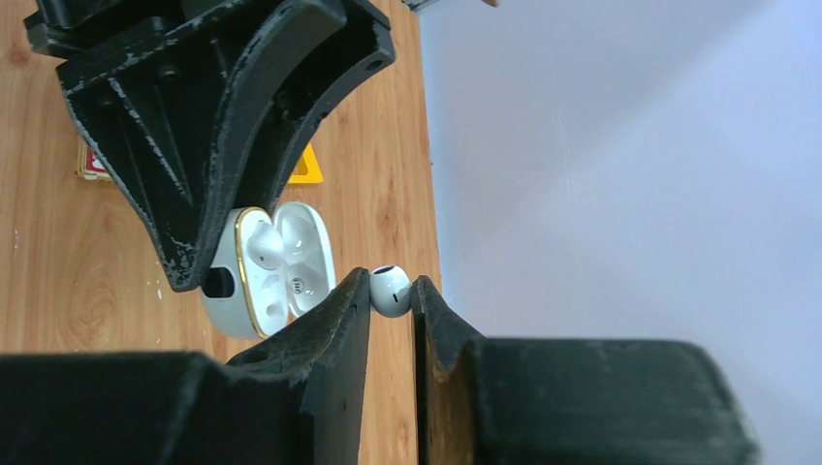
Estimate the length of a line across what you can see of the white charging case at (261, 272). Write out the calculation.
Physical span: about 4.9 cm
Edge pixels: (205, 280), (332, 262)
Apparent span = sqrt((332 - 205)^2 + (280 - 262)^2) = 128 px
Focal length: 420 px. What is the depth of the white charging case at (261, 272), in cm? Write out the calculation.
Depth = focal length * physical span / apparent span = 420 * 4.9 / 128 = 16.1 cm
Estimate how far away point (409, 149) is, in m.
0.729
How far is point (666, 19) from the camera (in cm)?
62.0
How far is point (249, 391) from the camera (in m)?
0.044
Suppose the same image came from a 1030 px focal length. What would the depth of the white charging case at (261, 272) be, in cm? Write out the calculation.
Depth = focal length * physical span / apparent span = 1030 * 4.9 / 128 = 39.4 cm
